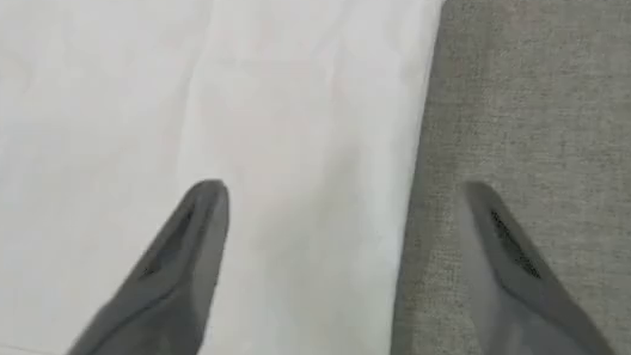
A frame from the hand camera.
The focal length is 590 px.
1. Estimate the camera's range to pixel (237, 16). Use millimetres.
193 mm or so.
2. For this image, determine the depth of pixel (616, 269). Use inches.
Looks like 6.2 in.
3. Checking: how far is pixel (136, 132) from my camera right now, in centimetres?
Roughly 20.0 cm.
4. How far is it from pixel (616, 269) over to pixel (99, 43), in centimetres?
About 18.5 cm.
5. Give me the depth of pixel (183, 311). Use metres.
It's 0.086 m away.
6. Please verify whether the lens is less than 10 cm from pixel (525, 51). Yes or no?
no
